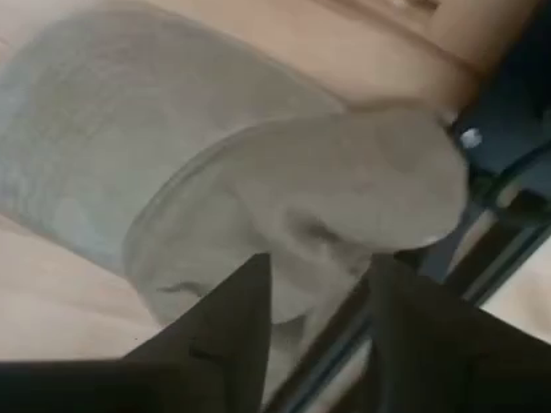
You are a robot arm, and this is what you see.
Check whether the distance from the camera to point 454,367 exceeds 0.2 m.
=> No
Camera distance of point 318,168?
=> Close to 0.167 m.
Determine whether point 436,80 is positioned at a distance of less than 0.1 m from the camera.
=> No
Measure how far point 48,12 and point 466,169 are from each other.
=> They're about 0.188 m apart.
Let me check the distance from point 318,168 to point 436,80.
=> Close to 0.085 m.
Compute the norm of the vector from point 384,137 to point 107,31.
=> Looks like 0.117 m.
